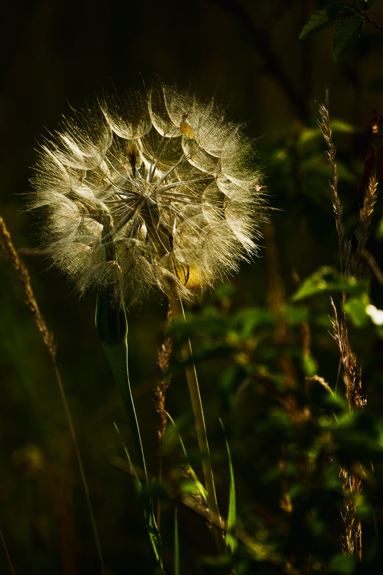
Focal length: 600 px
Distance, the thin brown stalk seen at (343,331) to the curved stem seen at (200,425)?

0.071 m

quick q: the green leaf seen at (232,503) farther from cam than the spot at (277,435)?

yes

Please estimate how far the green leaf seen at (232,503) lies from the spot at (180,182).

0.156 m

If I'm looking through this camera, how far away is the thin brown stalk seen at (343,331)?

0.232 m

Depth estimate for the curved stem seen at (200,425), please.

0.251 m

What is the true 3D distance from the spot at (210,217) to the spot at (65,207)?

0.071 m

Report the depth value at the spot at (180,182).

0.308 m

